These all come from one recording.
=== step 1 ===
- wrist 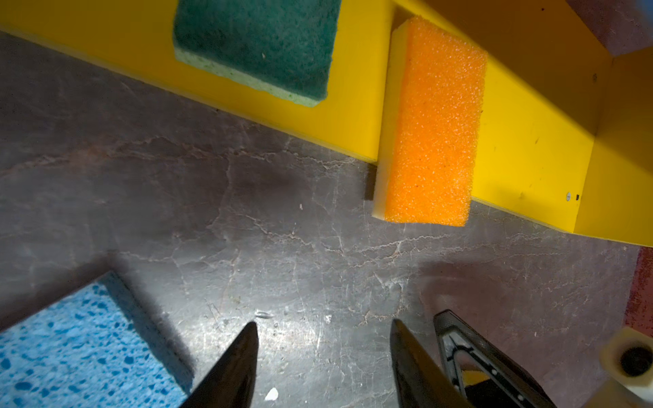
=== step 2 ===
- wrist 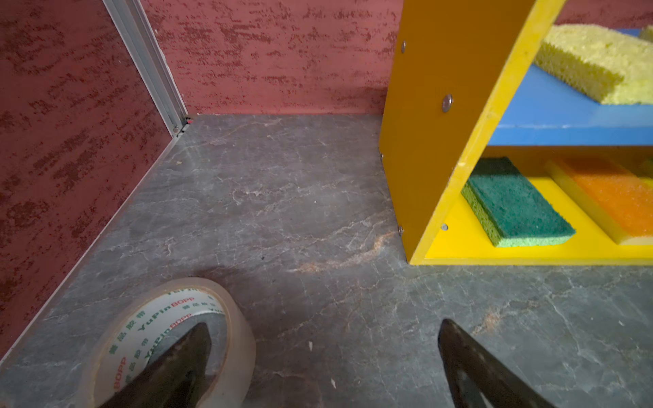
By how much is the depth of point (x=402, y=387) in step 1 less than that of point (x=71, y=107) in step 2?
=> 7.9 in
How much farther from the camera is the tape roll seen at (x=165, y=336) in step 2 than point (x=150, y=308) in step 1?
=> 2.6 in
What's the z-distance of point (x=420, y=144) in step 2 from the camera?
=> 7.9 in
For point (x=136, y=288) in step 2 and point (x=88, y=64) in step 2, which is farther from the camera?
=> point (x=88, y=64) in step 2
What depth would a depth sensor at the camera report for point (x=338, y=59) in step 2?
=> 15.8 in
